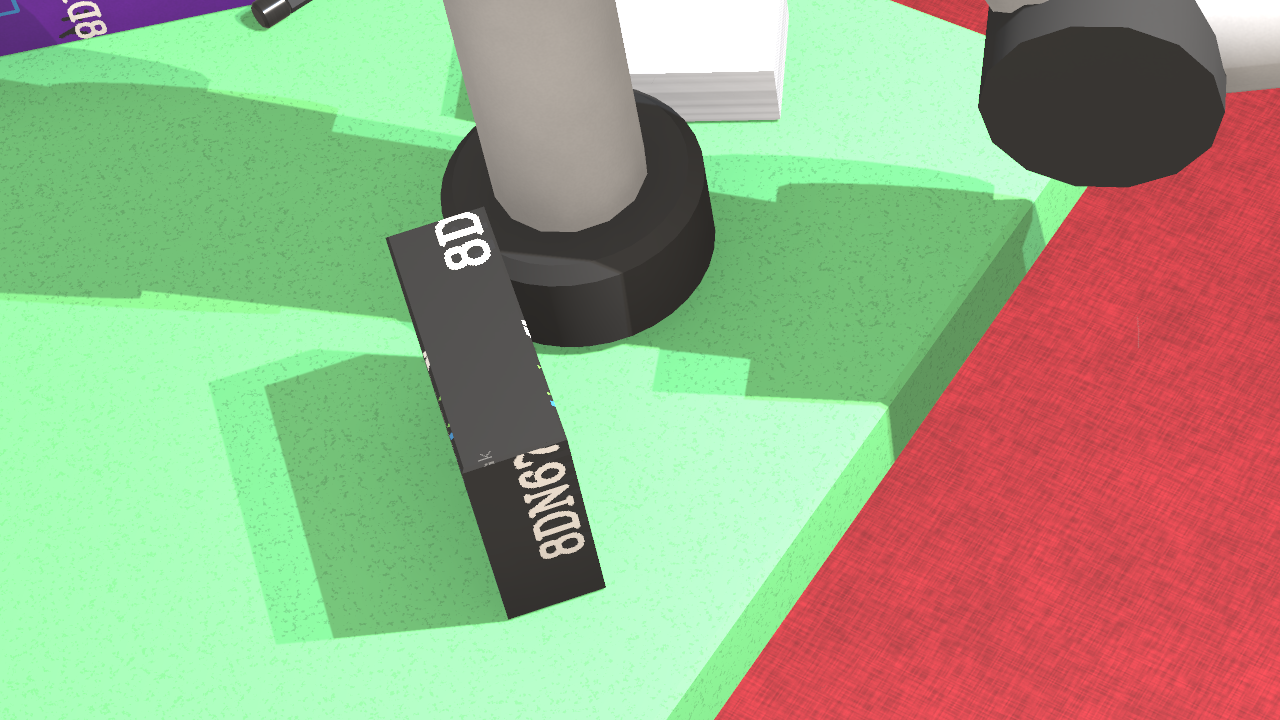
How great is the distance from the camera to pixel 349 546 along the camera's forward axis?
0.75 metres

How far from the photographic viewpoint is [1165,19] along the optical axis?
62.8 centimetres

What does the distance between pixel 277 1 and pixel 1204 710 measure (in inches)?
30.62

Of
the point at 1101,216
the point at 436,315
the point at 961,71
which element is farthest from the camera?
the point at 1101,216

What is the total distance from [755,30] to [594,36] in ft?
0.36

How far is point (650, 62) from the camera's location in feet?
2.65

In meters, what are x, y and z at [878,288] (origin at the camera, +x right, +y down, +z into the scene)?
(0.066, -0.020, 0.776)

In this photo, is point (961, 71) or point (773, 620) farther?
point (961, 71)

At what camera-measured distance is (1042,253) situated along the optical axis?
1.66 metres

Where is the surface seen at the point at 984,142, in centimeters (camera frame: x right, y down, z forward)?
(9.9, -6.2, 80.3)

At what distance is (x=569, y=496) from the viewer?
0.69 m

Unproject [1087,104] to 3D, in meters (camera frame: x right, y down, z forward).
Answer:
(0.103, -0.059, 0.646)

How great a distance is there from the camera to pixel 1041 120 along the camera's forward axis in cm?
65.2

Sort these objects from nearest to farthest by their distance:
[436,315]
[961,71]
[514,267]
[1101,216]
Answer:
[436,315] → [514,267] → [961,71] → [1101,216]

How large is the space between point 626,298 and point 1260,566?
0.83m

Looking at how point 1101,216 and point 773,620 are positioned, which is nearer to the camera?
point 773,620

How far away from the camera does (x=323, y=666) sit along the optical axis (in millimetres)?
725

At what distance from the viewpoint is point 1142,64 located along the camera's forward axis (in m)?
0.63

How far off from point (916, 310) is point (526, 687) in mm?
153

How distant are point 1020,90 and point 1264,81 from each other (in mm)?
57

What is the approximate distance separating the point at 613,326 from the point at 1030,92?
164mm

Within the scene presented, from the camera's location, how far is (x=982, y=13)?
5.830ft

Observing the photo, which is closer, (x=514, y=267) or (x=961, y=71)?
(x=514, y=267)
